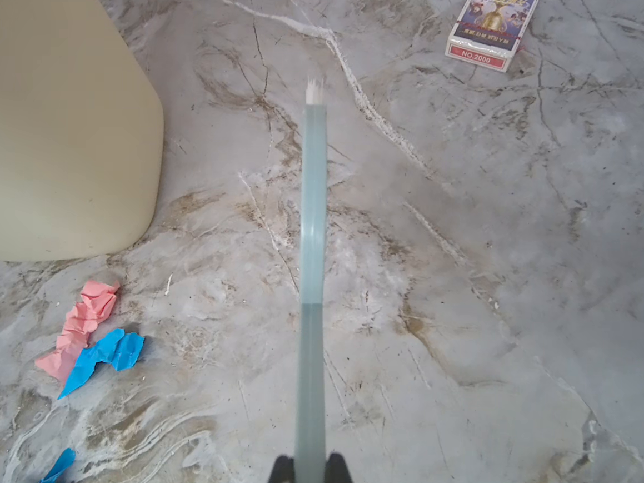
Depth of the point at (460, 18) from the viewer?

Approximately 36.6 cm

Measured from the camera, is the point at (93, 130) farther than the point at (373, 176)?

No

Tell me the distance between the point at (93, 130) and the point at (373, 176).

Approximately 22.5 cm

